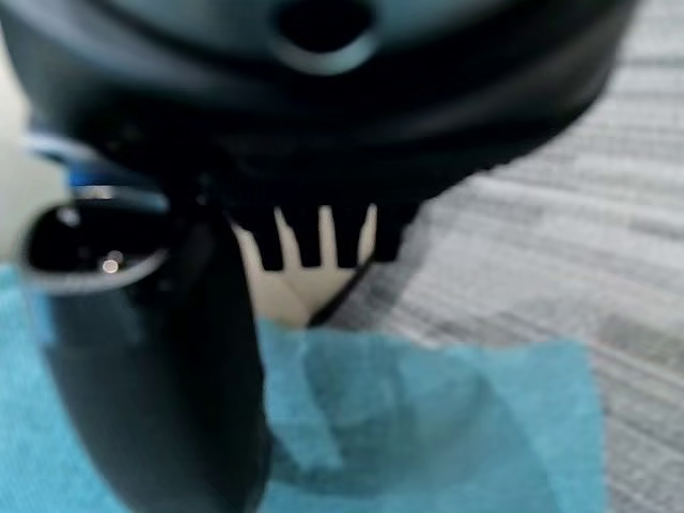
depth to the spot at (193, 62): 0.040 m
camera proximity the spot at (228, 336) vs the spot at (406, 123): the spot at (406, 123)
measured depth of the spot at (58, 377): 0.066 m
